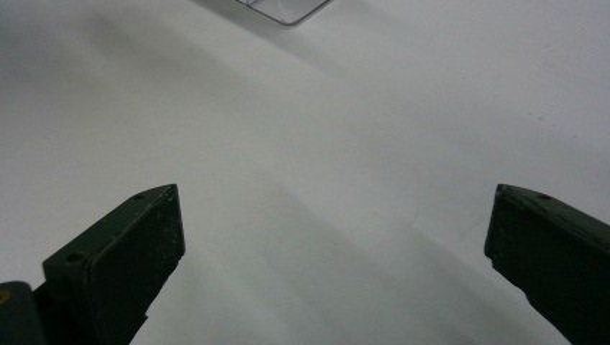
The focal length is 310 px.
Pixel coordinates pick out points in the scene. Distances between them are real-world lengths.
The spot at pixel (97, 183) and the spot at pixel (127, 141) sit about 1.1 inches from each other.
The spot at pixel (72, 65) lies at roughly 8.4 inches from the camera.
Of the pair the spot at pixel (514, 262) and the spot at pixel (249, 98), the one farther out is the spot at pixel (249, 98).
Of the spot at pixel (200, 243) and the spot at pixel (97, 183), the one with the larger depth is the spot at pixel (97, 183).
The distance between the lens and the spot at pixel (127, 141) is 6.7 inches.
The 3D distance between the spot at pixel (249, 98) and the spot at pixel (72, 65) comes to 5.4 inches.
